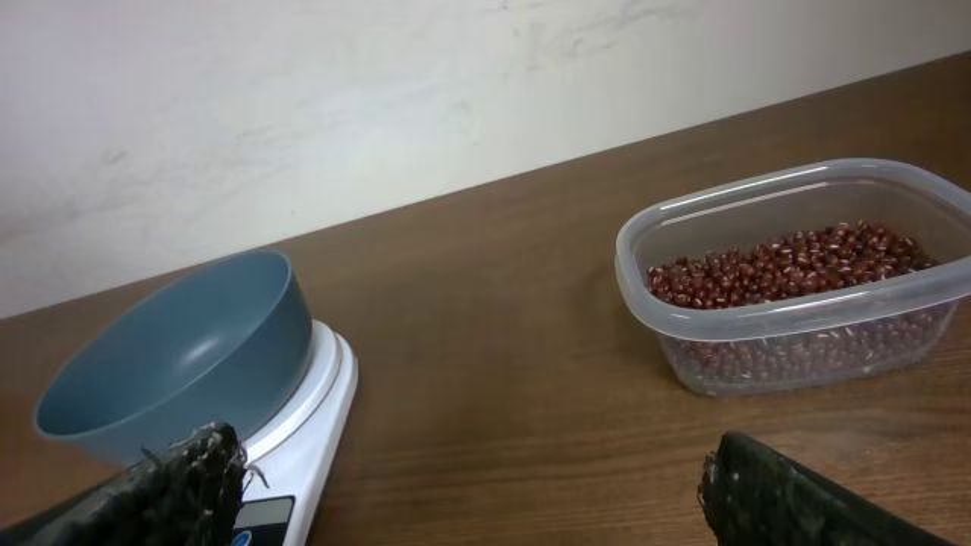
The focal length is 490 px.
required lateral move for the bowl at column 851, row 332:
right
the white scale at column 292, row 446 lateral side:
left
